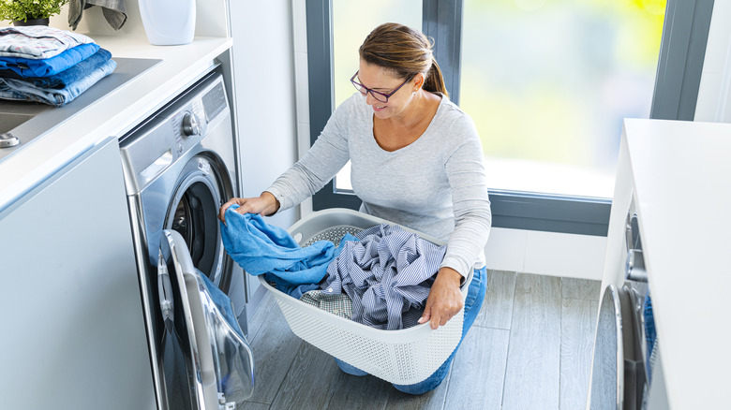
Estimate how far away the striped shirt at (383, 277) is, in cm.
165.8
